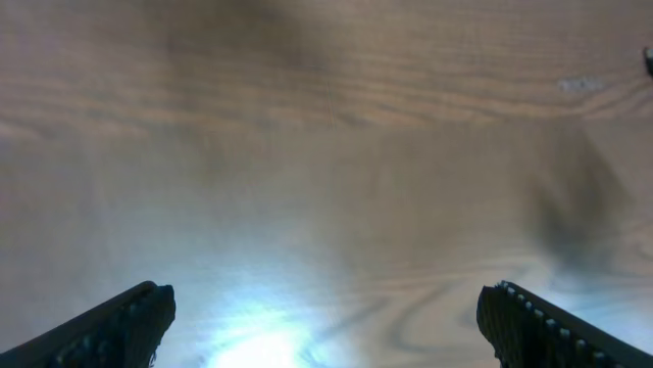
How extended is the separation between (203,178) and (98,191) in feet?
0.259

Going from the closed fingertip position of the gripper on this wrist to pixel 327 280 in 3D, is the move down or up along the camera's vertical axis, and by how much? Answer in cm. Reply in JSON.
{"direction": "down", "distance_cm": 6.0}

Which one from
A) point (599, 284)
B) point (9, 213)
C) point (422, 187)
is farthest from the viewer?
point (599, 284)

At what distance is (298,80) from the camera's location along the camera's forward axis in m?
0.310

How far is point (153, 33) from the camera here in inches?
10.62

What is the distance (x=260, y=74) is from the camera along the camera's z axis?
0.299m

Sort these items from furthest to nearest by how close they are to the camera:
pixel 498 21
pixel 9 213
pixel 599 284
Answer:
pixel 599 284 > pixel 498 21 > pixel 9 213

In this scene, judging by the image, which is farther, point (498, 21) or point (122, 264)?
point (498, 21)

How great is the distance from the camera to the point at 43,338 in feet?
0.205

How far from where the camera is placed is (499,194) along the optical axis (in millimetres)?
392

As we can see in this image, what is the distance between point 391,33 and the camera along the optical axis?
34.1 cm

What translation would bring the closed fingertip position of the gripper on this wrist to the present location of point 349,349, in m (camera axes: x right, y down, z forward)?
(0.022, 0.132, 0.237)

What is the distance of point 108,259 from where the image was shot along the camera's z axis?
0.262 meters

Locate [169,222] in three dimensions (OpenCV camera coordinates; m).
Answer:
(-0.133, 0.032, 0.276)

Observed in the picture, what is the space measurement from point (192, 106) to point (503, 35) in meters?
0.359

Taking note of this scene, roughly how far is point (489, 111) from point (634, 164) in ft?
0.895

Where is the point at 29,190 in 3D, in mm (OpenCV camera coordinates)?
(-224, 5, 245)

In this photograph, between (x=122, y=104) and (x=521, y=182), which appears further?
(x=521, y=182)

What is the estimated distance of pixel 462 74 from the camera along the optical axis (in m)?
0.372

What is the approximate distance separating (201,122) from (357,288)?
21.6 centimetres

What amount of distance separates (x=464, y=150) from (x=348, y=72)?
160mm

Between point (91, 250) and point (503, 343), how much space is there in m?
0.289

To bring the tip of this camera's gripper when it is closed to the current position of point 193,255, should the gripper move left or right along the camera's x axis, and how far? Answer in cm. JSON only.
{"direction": "left", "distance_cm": 11.5}

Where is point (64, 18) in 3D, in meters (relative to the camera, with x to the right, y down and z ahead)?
(-0.201, -0.126, 0.250)

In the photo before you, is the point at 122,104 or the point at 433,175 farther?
the point at 433,175

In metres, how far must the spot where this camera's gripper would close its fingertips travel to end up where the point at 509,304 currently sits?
0.049

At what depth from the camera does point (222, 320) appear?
0.292 metres
